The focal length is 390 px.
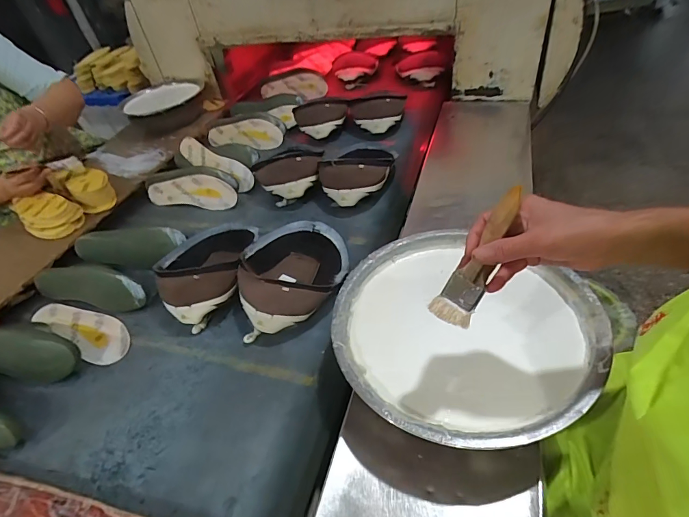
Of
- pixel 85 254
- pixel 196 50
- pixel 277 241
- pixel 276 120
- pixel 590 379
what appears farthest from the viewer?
pixel 196 50

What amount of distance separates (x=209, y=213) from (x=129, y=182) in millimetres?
273

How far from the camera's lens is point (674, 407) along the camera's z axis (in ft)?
0.603

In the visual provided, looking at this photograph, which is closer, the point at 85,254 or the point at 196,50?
the point at 85,254

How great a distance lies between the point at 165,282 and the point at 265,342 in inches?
7.78

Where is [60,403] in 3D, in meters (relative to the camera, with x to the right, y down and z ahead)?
(-0.461, 0.235, 0.629)

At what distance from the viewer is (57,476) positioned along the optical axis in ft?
1.760

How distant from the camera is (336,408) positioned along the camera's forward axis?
556mm

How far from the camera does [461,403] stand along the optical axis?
0.449 meters

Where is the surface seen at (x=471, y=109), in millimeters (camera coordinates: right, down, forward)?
(330, -386, 1007)

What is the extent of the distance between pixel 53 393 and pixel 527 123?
3.879 ft

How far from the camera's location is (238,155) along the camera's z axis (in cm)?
103.3

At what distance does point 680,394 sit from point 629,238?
0.598 feet

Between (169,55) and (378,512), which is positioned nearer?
(378,512)

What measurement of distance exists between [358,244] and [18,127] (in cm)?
72.8

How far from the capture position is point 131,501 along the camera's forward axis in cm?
49.9

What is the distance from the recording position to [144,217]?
3.220 feet

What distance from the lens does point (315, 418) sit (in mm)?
547

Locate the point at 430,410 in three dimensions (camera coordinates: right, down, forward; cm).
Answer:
(9.8, 17.4, 44.4)

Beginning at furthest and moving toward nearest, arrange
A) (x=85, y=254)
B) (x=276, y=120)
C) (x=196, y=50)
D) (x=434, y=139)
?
(x=196, y=50) > (x=276, y=120) > (x=434, y=139) > (x=85, y=254)

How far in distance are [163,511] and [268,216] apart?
0.593m

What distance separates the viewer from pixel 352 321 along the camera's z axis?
0.534m

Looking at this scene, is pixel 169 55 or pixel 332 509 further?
pixel 169 55
